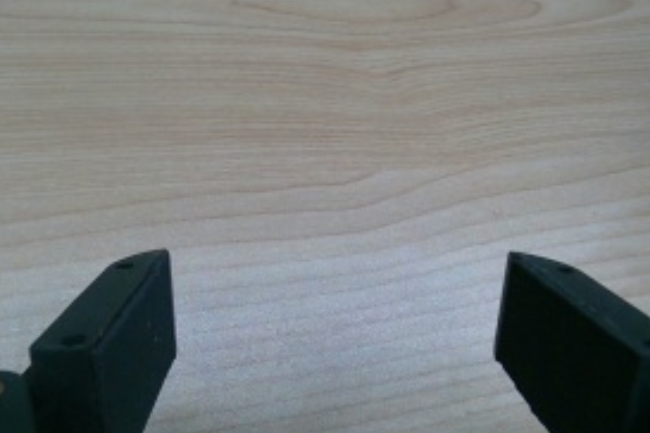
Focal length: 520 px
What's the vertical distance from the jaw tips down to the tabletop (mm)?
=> 26 millimeters
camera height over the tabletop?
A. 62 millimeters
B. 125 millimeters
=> B
